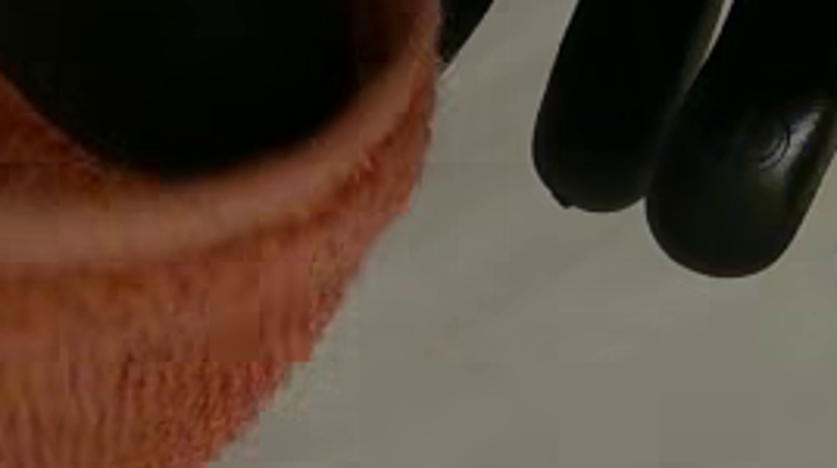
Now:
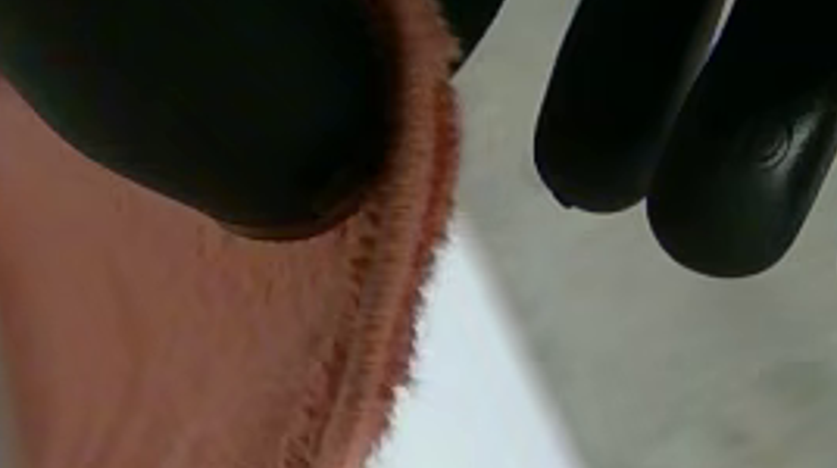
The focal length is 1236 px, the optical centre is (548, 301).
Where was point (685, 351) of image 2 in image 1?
out of view
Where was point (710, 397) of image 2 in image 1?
out of view
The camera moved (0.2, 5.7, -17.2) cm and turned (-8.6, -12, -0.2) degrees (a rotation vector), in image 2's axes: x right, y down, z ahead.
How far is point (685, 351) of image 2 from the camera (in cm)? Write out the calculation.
Match in image 1: out of view, so can't triangulate
Depth by eye: about 75.2 cm
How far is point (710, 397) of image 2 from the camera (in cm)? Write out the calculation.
Match in image 1: out of view, so can't triangulate
Depth by eye: about 74.9 cm
